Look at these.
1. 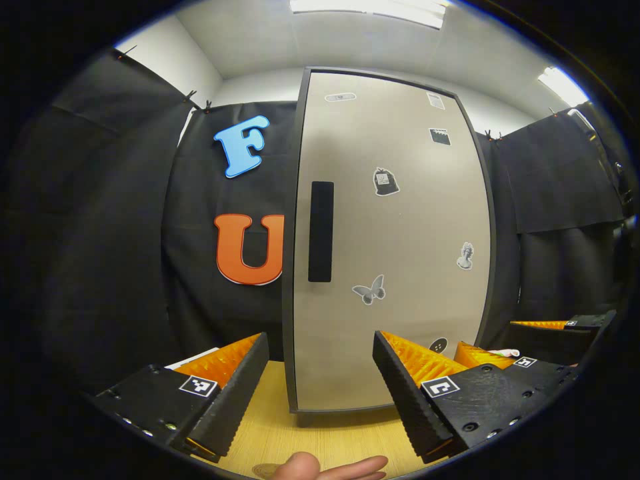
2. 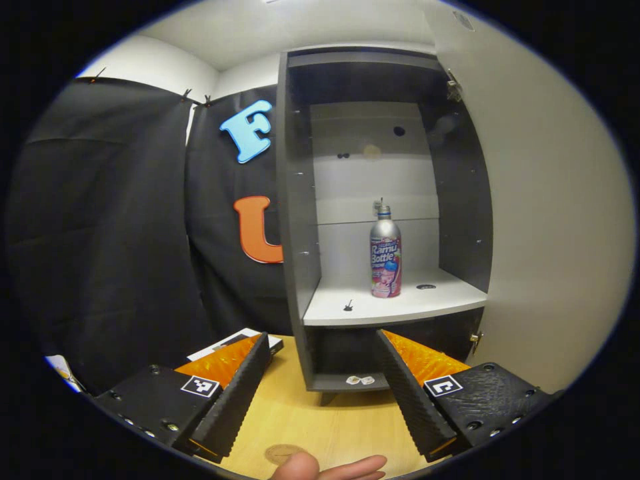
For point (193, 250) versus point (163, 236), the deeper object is point (193, 250).
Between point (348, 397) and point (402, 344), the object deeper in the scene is point (348, 397).
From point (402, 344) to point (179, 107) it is 1266 mm.
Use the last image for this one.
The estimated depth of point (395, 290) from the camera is 390 mm.
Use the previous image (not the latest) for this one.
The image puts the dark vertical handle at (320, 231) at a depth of 298 mm.
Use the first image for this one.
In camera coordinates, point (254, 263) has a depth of 716 mm.
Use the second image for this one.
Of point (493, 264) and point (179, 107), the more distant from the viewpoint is point (179, 107).
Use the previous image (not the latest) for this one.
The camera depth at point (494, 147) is 808 mm.
